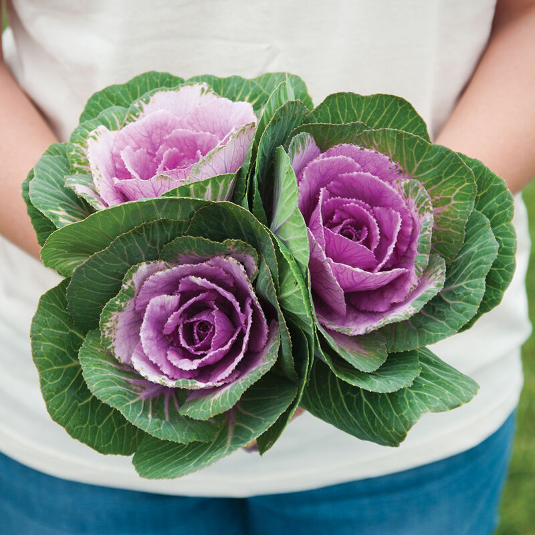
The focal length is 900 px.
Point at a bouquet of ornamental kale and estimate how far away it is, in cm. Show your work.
Position in the image: (253, 266)
Edge pixels: (43, 296), (514, 236)
Span in pixels = √((514 − 43)² + (296 − 236)²) = 475 px
Physical span ≈ 27.7 cm
Depth = focal length × physical span / span in pixels = 900 × 27.7 / 475 = 52.5 cm
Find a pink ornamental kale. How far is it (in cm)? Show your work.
Position in the image: (365, 237)
Edge pixels: (343, 144), (383, 325)
Span in pixels = √((383 − 343)² + (325 − 144)²) = 185 px
Physical span ≈ 10.7 cm
Depth = focal length × physical span / span in pixels = 900 × 10.7 / 185 = 52.1 cm
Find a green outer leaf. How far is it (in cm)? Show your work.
Position in the image: (389, 406)
Edge pixels: (302, 406), (476, 390)
Span in pixels = √((476 − 302)² + (406 − 390)²) = 175 px
Physical span ≈ 10.4 cm
Depth = focal length × physical span / span in pixels = 900 × 10.4 / 175 = 53.5 cm
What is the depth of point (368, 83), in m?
0.740
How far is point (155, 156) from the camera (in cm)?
54.4
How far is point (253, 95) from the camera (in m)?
0.597
